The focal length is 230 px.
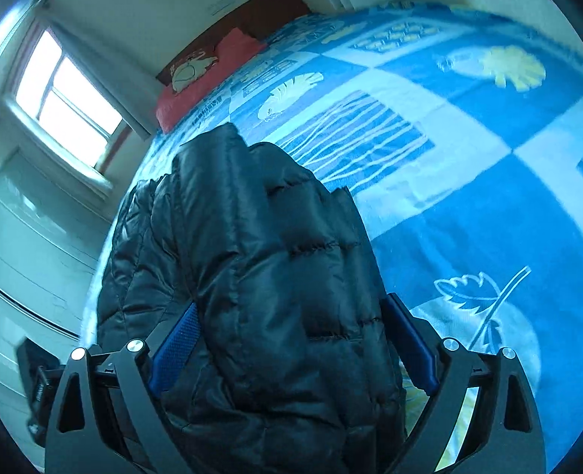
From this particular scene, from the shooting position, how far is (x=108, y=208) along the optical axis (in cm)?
193.2

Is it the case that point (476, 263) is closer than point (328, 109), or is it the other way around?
point (476, 263)

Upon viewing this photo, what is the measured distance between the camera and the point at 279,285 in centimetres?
8.4

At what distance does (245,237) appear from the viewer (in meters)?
0.091

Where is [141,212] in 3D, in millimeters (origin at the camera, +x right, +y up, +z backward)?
(-107, 17, -139)

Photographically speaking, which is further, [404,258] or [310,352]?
[404,258]

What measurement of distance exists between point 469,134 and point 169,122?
1470 mm

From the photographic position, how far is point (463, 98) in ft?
0.430

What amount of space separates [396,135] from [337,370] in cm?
17.3

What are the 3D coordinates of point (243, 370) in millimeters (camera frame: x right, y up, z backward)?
(-18, -49, -74)

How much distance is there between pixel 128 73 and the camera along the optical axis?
102.7cm

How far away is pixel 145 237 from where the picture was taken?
12.7 cm

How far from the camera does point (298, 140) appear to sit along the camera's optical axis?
0.787 ft

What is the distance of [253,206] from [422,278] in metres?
0.094

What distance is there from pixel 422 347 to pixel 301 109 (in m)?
0.300

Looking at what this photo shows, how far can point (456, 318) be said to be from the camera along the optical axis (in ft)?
0.289

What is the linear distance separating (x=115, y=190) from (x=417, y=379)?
259.9cm

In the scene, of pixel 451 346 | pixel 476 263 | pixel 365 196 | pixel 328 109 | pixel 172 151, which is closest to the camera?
pixel 451 346

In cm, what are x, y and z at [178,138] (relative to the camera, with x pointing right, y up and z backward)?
(-44.2, 38.1, -76.2)

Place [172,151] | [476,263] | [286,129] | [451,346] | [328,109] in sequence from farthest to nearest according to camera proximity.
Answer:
[172,151], [286,129], [328,109], [476,263], [451,346]

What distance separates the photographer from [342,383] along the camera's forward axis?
0.071m

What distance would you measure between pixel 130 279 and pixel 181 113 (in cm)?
133.2
